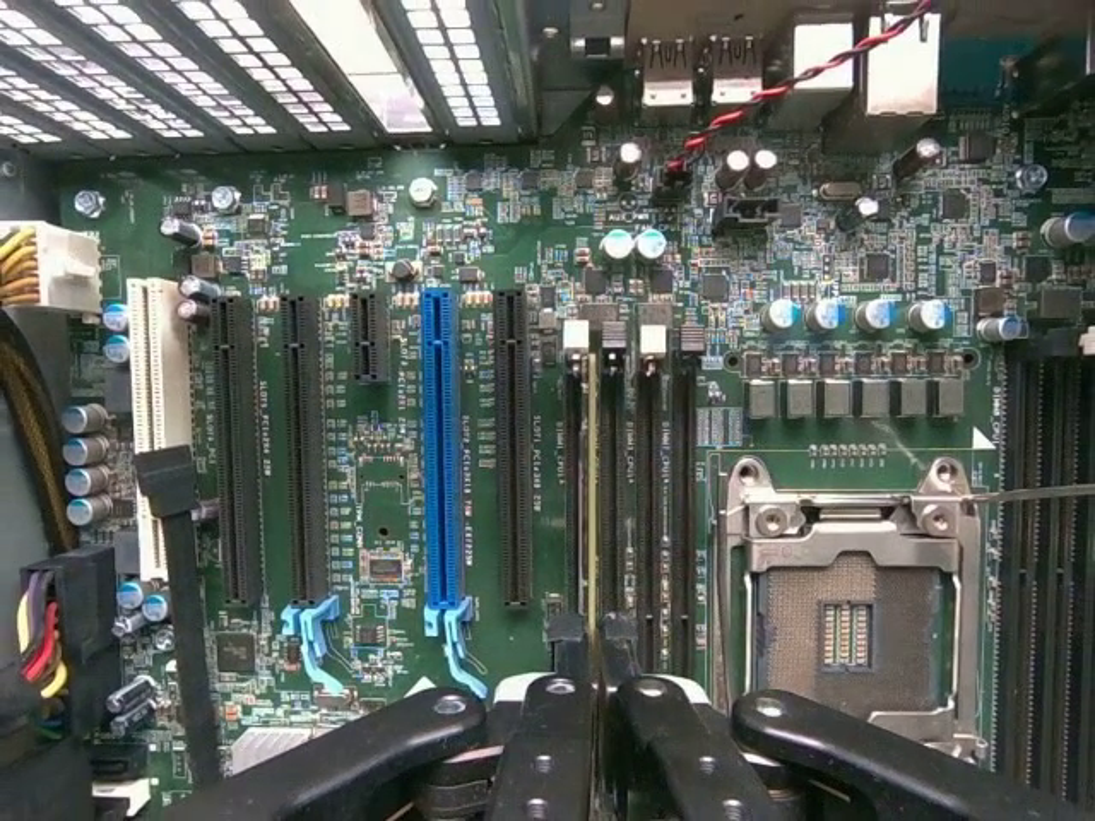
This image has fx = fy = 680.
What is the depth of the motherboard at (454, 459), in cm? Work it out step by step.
Physical size ≈ 26.6 cm
Edge pixels: (109, 475), (1005, 434)
Size in the image = sqrt((1005 - 109)^2 + (475 - 434)^2) = 897 px
Distance from the camera = focal length * physical size / size in the image = 680 * 26.6 / 897 = 20.2 cm
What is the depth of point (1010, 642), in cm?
19.2
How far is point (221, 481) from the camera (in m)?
0.197
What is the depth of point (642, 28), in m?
0.167
